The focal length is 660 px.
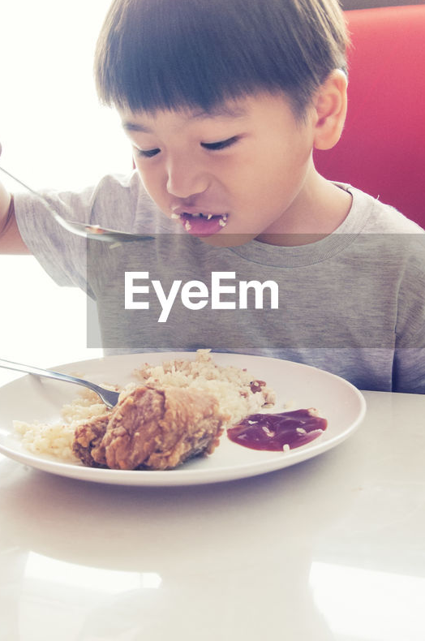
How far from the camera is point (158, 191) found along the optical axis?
84 centimetres

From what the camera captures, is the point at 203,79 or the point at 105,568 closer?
the point at 105,568

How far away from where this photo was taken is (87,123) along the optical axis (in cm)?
324

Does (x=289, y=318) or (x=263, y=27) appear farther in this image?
(x=289, y=318)

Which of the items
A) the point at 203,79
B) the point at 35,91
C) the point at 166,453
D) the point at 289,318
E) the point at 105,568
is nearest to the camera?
the point at 105,568

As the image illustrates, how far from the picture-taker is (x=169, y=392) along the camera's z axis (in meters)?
0.50

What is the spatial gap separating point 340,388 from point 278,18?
0.47 meters

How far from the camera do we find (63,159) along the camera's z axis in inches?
133

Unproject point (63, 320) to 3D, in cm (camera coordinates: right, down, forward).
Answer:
(-74, 0, 328)

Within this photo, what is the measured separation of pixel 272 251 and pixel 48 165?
264cm

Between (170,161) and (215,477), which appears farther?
(170,161)

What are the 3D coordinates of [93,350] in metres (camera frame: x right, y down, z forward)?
(-0.28, 0.07, 1.54)

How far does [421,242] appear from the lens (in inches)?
41.0

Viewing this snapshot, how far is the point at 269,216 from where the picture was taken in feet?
3.03

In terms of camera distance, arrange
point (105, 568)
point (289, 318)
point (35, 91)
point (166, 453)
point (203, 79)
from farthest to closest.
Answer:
point (35, 91)
point (289, 318)
point (203, 79)
point (166, 453)
point (105, 568)

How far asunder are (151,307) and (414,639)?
79 cm

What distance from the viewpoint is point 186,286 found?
1.07 metres

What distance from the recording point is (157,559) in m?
0.41

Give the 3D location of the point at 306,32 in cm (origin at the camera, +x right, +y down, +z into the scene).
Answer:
(12, -37, 84)

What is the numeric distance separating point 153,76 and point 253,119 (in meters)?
0.13

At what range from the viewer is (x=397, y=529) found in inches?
17.5

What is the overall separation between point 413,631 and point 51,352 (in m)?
2.45

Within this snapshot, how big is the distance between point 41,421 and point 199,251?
1.76ft
